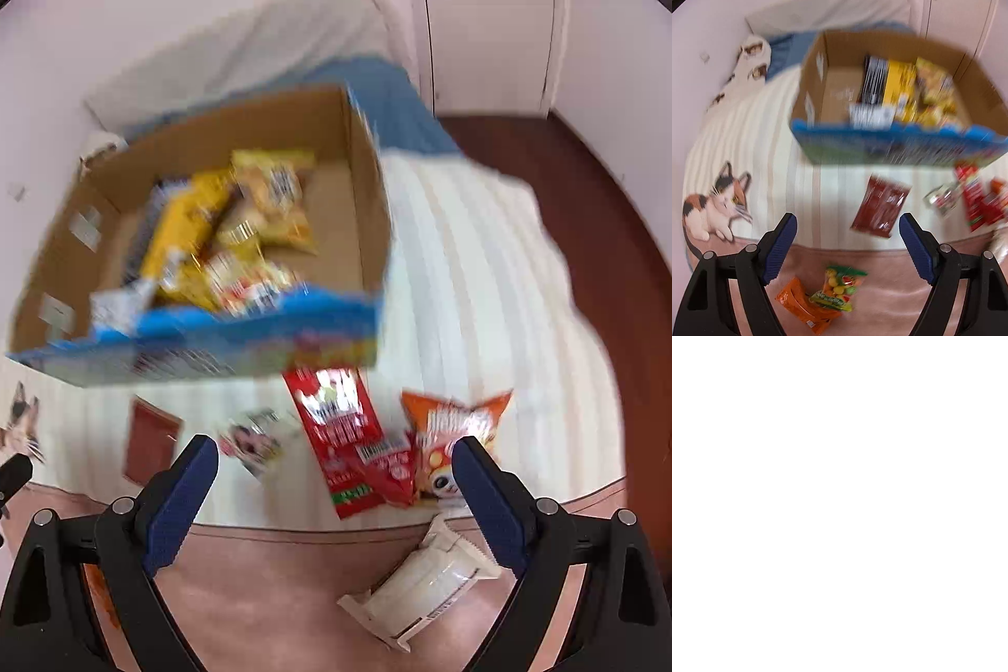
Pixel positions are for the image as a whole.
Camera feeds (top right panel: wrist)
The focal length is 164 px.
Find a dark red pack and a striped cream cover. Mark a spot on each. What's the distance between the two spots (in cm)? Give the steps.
Dark red pack: pixel (880, 207), depth ~ 23.1 cm
Striped cream cover: pixel (761, 138), depth ~ 27.3 cm
Difference across the image ~ 23.8 cm
Depth difference = 27.3 - 23.1 = 4.2 cm
Distance = sqrt(difference across the image**2 + depth difference**2) = sqrt(23.8**2 + 4.2**2) = 24.2 cm
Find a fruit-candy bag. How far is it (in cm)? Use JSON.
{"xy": [839, 285], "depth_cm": 20.2}
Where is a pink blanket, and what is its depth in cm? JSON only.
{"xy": [889, 290], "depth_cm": 20.3}
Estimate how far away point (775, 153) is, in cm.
26.1
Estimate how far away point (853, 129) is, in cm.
14.5
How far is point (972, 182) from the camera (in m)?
0.232
